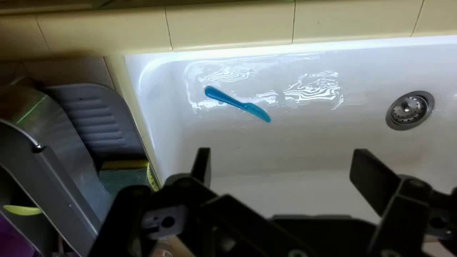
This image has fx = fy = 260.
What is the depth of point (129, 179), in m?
0.390
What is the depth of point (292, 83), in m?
0.574
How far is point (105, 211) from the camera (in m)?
0.392
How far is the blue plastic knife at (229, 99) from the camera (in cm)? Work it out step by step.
True size ≈ 17.0 cm
Endpoints: (204, 89), (270, 117)
Size in pixels = √((270 − 204)² + (117 − 89)²) = 72 px
Depth = focal length × true size ÷ size in pixels = 260 × 17.0 ÷ 72 = 61.4 cm
